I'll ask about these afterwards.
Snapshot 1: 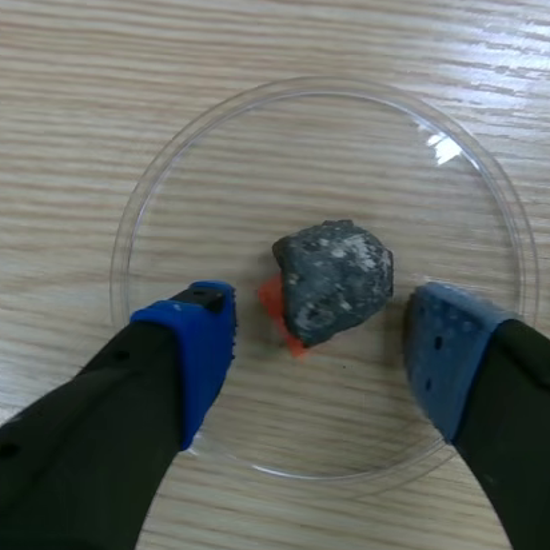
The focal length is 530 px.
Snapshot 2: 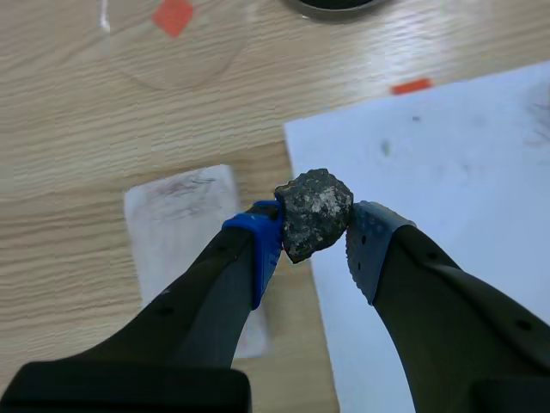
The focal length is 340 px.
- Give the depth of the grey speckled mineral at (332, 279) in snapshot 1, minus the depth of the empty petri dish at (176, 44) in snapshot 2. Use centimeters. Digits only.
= -8.9
